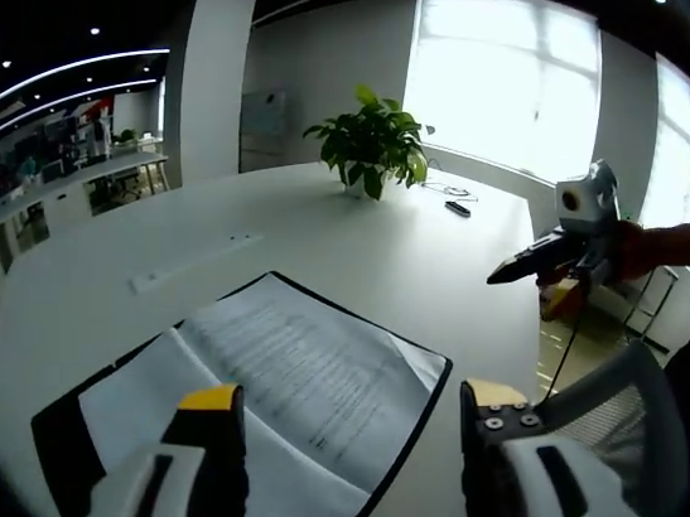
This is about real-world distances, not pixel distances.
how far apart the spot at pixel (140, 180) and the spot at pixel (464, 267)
432.4 cm.
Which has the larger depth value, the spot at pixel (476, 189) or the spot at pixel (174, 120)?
The spot at pixel (174, 120).
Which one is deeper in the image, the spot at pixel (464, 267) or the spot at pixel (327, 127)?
The spot at pixel (327, 127).
